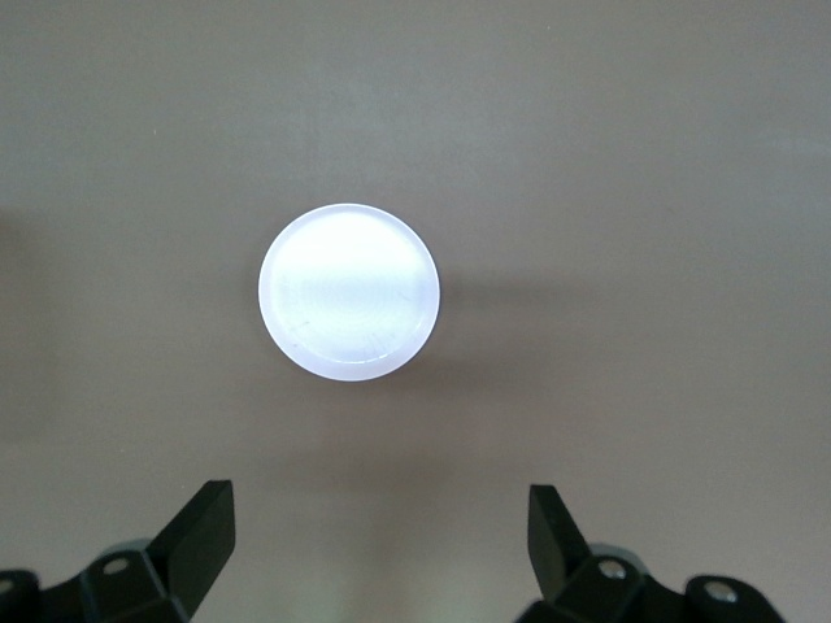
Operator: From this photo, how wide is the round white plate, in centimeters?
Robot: 18.5 centimetres.
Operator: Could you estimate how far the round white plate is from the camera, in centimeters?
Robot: 52.1 centimetres.
